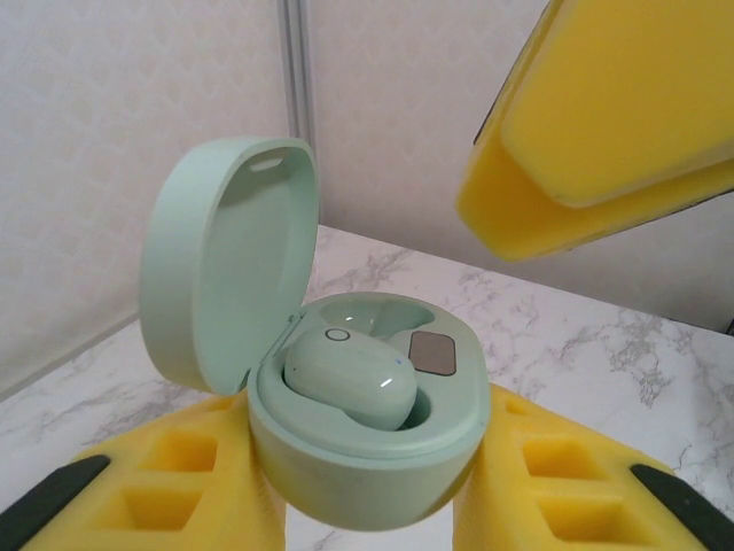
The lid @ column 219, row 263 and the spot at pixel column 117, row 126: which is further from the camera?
spot at pixel column 117, row 126
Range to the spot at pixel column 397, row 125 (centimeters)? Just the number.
74.6
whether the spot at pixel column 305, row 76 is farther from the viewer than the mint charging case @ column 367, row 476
Yes
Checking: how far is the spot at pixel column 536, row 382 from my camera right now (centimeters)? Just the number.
49.9
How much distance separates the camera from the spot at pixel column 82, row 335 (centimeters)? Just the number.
58.1
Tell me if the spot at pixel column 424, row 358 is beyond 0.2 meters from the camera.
No
